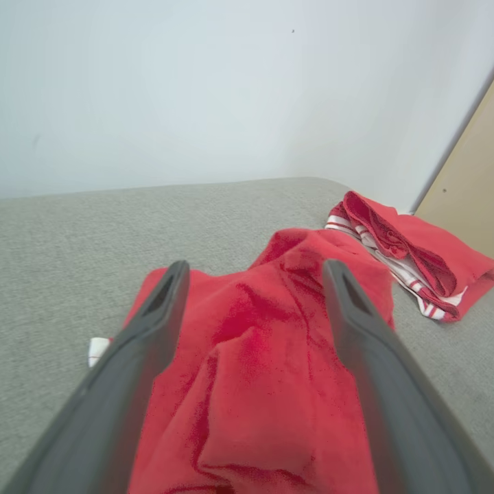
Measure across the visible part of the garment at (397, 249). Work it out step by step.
Actual size ≈ 19.7 cm
Edges: (332, 209), (477, 299)
Apparent size = sqrt((477 - 332)^2 + (299 - 209)^2) = 171 px
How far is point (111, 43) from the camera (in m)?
0.412
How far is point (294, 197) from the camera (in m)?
0.471
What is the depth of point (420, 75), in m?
0.843
